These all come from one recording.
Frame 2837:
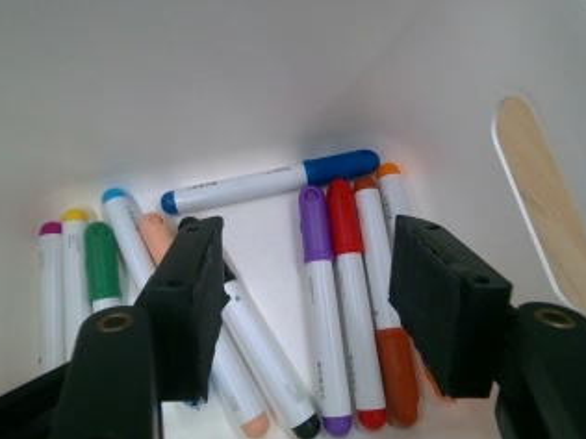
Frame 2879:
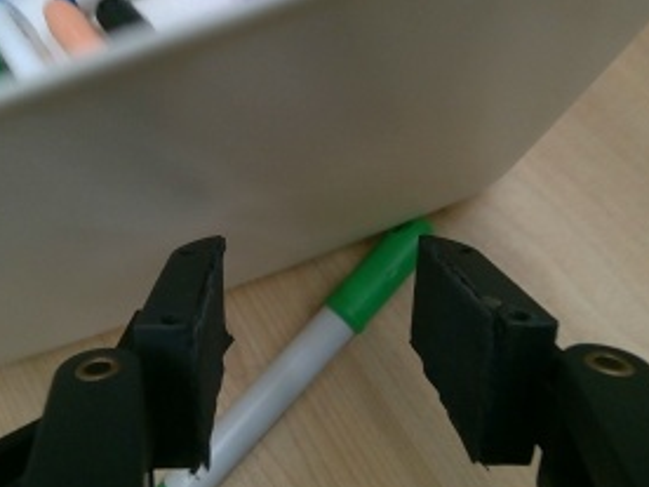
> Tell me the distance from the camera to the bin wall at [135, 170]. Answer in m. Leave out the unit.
0.076
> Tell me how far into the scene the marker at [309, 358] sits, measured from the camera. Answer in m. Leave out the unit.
0.173
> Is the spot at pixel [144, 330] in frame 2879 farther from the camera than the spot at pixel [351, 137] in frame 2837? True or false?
false
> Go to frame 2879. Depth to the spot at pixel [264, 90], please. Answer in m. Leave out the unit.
0.070
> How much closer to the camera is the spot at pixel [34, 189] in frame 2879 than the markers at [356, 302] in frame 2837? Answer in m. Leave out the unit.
0.156
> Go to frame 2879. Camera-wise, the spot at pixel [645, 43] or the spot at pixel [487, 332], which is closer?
spot at pixel [487, 332]
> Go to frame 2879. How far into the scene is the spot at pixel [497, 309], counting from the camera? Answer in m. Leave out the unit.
0.076
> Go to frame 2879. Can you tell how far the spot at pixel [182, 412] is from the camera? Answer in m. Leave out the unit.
0.071
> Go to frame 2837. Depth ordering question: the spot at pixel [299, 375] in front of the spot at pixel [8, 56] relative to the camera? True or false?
false
